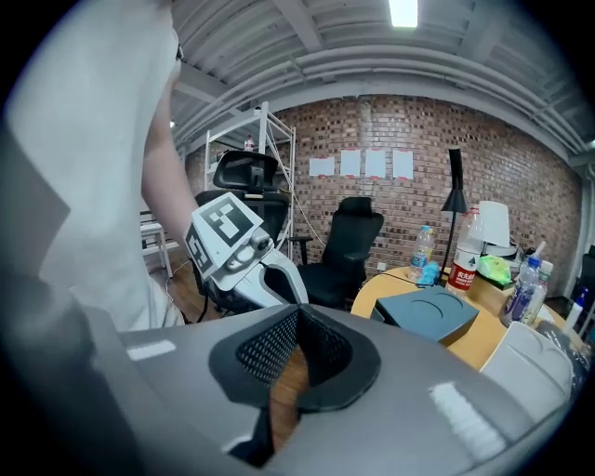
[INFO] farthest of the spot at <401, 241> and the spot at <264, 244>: the spot at <401, 241>
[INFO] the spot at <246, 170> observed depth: 0.58 metres
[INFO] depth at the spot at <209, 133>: 1.36 metres
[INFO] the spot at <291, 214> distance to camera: 1.68 metres
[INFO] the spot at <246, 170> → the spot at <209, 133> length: 1.56 metres
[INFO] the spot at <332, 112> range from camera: 1.27 metres
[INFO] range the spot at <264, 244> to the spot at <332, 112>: 1.86 metres
